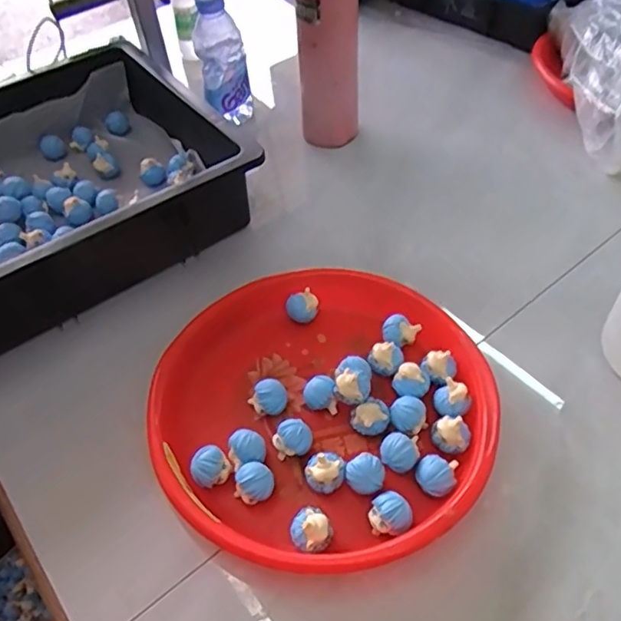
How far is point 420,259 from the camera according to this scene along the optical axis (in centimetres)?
57.5

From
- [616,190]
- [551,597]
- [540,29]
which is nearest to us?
[551,597]

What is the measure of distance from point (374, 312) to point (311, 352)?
0.215 feet

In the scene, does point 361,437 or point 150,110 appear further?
point 150,110

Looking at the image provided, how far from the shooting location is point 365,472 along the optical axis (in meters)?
0.410

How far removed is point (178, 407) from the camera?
0.462 m

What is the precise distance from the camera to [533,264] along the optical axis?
55.7cm

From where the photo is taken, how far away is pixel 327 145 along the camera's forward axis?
26.95 inches

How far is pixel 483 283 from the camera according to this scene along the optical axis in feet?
1.804

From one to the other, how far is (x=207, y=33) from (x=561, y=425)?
54.7cm

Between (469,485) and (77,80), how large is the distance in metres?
0.596

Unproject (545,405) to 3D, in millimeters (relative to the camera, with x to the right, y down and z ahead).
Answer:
(186, 75, 466)

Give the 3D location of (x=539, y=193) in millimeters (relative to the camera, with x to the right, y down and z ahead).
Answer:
(240, -122, 616)

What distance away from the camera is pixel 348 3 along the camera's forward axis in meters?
0.580

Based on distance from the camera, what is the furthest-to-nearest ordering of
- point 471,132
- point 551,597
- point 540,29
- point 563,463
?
point 540,29
point 471,132
point 563,463
point 551,597

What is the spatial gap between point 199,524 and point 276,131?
2.824 feet

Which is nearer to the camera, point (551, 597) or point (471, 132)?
point (551, 597)

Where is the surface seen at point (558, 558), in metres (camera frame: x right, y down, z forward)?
(0.165, 0.165, 0.392)

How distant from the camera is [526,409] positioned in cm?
46.2

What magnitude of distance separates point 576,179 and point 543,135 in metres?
0.086

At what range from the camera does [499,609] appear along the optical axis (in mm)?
374

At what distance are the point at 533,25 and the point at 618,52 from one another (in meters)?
0.177

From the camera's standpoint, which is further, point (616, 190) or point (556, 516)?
point (616, 190)
